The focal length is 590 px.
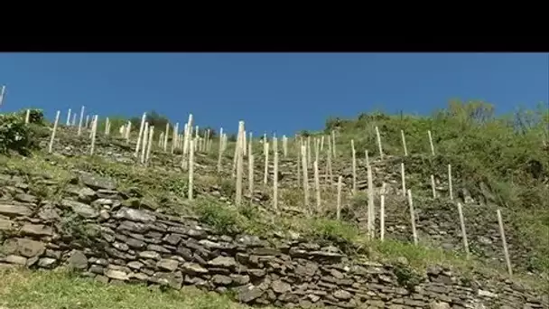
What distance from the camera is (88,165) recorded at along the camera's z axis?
46.6 feet

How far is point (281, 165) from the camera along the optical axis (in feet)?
70.9

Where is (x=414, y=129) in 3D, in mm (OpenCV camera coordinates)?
(6849, -1219, 28828)

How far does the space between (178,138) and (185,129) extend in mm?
5491

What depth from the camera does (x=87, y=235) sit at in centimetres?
1049

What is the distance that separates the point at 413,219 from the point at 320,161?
7.35 m

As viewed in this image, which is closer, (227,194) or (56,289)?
(56,289)

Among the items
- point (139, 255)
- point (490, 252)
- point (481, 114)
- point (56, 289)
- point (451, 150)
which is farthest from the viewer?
point (481, 114)

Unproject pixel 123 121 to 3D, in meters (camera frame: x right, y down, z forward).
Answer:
(-7.84, -1.71, 30.44)

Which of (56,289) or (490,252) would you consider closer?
(56,289)

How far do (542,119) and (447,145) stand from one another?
10342mm

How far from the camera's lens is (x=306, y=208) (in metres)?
15.5

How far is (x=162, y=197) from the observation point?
40.4 ft

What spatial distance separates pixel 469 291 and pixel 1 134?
1130cm

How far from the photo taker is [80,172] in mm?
12844

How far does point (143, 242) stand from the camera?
11000 mm

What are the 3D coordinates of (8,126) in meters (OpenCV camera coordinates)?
(-6.38, -0.68, 14.09)

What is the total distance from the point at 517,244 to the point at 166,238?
11257 millimetres

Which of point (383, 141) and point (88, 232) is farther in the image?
point (383, 141)

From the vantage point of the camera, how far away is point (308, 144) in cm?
2284

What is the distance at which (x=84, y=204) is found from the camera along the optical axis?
11.1m

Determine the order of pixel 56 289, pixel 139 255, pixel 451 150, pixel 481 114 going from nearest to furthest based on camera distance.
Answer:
pixel 56 289 → pixel 139 255 → pixel 451 150 → pixel 481 114

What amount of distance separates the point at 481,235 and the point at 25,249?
12.8 m
